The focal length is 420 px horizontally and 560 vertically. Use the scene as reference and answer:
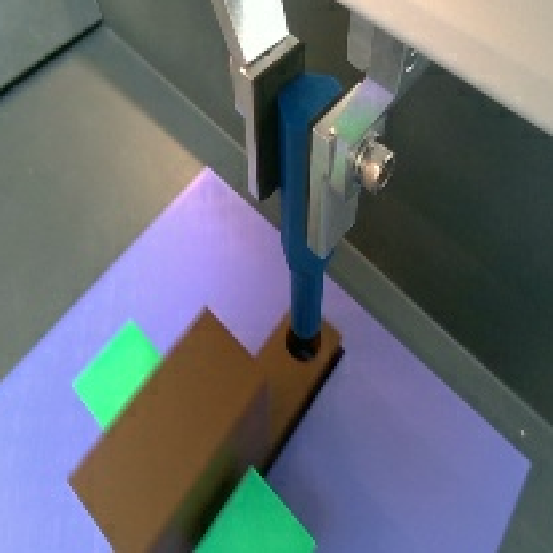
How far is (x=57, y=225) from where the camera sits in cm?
32.9

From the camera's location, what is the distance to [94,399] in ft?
0.53

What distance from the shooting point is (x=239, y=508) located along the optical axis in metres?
0.14

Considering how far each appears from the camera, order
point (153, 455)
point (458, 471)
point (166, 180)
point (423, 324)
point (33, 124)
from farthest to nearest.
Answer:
1. point (33, 124)
2. point (166, 180)
3. point (423, 324)
4. point (458, 471)
5. point (153, 455)

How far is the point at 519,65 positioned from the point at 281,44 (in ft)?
0.26

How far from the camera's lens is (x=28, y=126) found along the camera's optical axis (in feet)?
1.22

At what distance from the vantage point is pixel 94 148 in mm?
364

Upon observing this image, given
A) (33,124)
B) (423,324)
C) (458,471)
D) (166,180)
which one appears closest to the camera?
(458,471)

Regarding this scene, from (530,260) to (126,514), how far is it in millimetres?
236

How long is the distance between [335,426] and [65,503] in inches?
5.26

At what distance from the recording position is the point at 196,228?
263mm

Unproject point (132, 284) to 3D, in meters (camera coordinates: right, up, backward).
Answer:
(-0.085, -0.004, -0.245)

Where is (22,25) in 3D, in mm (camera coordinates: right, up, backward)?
(-239, 178, -394)

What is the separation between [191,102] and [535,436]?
1.116ft

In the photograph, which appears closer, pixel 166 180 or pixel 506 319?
pixel 506 319

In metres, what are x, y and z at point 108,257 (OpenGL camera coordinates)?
(-0.128, 0.011, -0.317)

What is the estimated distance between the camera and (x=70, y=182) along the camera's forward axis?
0.35 meters

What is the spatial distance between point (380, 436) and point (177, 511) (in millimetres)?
120

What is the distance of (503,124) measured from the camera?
228 millimetres

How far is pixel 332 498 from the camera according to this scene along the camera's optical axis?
198mm

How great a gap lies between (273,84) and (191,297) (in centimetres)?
13.5

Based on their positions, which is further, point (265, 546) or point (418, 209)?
point (418, 209)

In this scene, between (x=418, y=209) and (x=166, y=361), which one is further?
(x=418, y=209)
